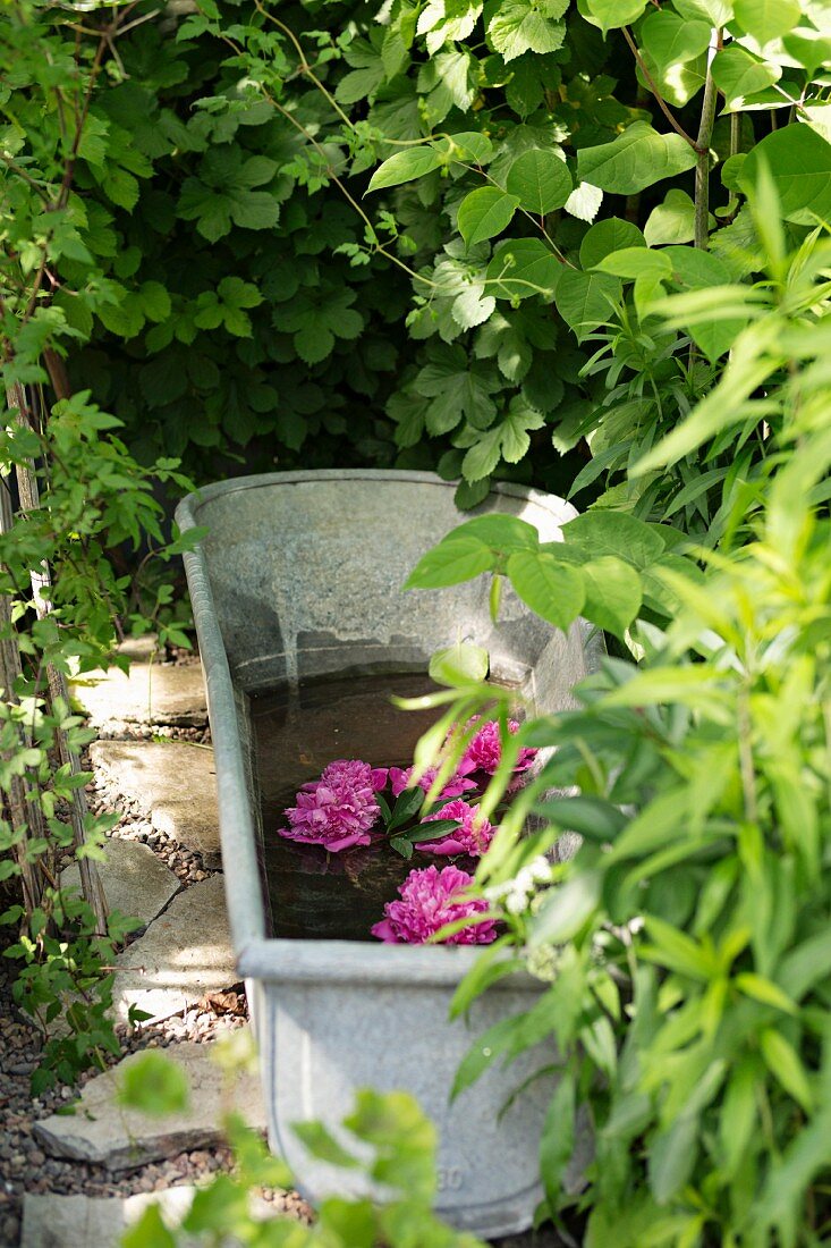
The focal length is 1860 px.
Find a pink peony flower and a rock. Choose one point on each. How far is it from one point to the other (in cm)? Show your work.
Pink peony flower: pixel (433, 910), depth: about 229.2 cm
Rock: pixel (143, 1131), depth: about 215.5 cm
Gap across the image: about 41.2 cm
Depth gap = 229.2 - 215.5 = 13.7 cm
Distance = sqrt(gap across the image^2 + depth gap^2) = sqrt(41.2^2 + 13.7^2) = 43.4 cm
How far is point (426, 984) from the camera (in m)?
1.86
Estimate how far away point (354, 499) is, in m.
3.04
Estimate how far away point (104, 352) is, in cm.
325.9
